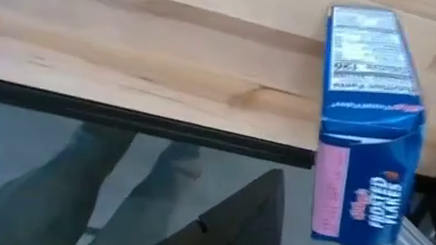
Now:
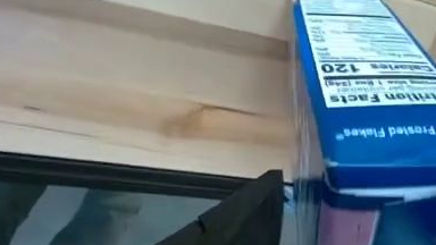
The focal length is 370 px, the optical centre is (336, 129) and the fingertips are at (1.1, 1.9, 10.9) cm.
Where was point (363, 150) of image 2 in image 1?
[344, 113]
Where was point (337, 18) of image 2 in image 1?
[355, 31]
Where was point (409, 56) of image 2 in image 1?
[396, 61]
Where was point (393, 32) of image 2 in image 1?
[392, 43]
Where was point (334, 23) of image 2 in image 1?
[351, 34]
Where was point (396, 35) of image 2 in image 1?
[394, 46]
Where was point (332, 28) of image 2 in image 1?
[348, 39]
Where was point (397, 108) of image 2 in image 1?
[373, 93]
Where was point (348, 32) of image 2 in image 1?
[359, 41]
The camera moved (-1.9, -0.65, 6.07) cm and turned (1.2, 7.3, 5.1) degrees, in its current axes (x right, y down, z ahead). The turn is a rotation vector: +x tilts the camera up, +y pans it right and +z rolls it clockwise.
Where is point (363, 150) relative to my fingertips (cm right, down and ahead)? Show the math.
Same point in image 1: (344, 113)
Lens distortion: small
With the camera's turn undone = (344, 113) rotated by (-1.2, -7.3, -5.1) degrees = (296, 122)
Parallax in x = 296 - 363 = -67 px
Pixels from centre = 296 - 336 = -40 px
Depth = (focal length · move right - pixels from centre · move ahead) / parallax = (370 · (-1.9) - (-40) · 6.07) / (-67) = (-703 - (-242.8)) / (-67) = -460.2 / (-67) = 6.9 cm
Right of the camera = (x - centre x) · depth / focal length = (363 - 336) · 6.9 / 370 = 0.5 cm
Down from the camera = (y - centre y) · depth / focal length = (150 - 129) · 6.9 / 370 = 0.4 cm
Offset = (right, down, depth) - fingertips = (0.5, 0.4, 6.9) - (1.1, 1.9, 10.9) = (-0.6, -1.5, -4.0) cm
Between the fingers? no
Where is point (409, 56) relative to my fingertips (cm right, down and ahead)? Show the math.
Same point in image 1: (396, 61)
Lens distortion: small
With the camera's turn undone = (396, 61) rotated by (-1.2, -7.3, -5.1) degrees = (342, 67)
Parallax in x = 342 - 409 = -67 px
Pixels from centre = 342 - 336 = 6 px
Depth = (focal length · move right - pixels from centre · move ahead) / parallax = (370 · (-1.9) - 6 · 6.07) / (-67) = (-703 - 36.42) / (-67) = -739.42 / (-67) = 11.0 cm
Right of the camera = (x - centre x) · depth / focal length = (409 - 336) · 11.0 / 370 = 2.2 cm
Down from the camera = (y - centre y) · depth / focal length = (56 - 129) · 11.0 / 370 = -2.2 cm
Offset = (right, down, depth) - fingertips = (2.2, -2.2, 11.0) - (1.1, 1.9, 10.9) = (1.1, -4.1, 0.1) cm
Between the fingers? no
